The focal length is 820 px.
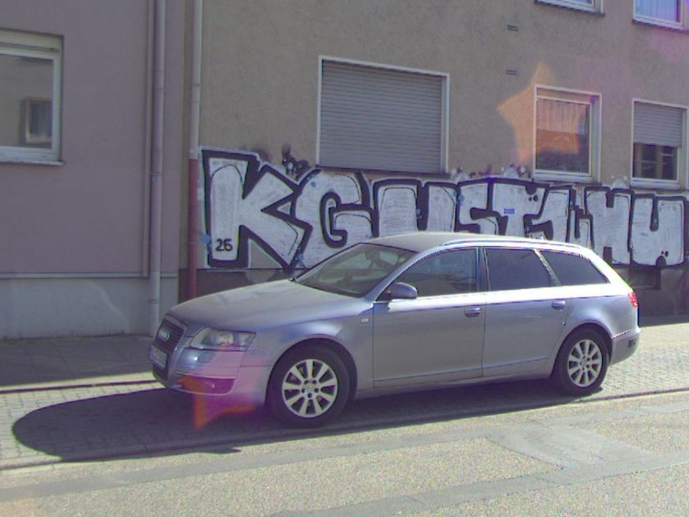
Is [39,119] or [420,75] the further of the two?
[420,75]

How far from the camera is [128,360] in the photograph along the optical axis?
8505mm

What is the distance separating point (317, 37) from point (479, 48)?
8.88 feet

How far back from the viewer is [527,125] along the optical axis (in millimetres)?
15557

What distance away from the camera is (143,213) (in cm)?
1021

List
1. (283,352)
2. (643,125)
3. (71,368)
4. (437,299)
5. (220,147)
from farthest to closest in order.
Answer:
(643,125), (220,147), (71,368), (437,299), (283,352)

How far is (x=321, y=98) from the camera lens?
11302mm

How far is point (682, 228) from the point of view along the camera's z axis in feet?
46.7

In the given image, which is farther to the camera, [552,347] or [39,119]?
[39,119]

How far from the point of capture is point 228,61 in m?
10.6

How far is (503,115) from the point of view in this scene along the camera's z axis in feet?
41.0

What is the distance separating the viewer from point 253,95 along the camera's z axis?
426 inches

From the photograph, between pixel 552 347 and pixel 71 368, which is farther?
pixel 71 368

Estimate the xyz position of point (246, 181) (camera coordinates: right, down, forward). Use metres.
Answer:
(-1.27, -0.99, 10.86)

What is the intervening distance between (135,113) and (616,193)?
7.95m

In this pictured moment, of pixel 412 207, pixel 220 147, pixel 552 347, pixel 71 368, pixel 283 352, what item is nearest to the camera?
pixel 283 352

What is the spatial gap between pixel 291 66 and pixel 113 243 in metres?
3.20

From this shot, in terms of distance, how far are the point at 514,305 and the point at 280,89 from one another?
5090 millimetres

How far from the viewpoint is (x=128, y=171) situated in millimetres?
10128

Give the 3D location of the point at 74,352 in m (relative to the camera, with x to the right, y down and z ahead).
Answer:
(-2.76, 0.92, 8.76)

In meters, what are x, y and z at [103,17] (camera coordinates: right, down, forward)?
(-2.84, -2.76, 9.92)

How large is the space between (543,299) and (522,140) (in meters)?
5.65

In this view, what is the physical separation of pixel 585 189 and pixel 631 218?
44.6 inches
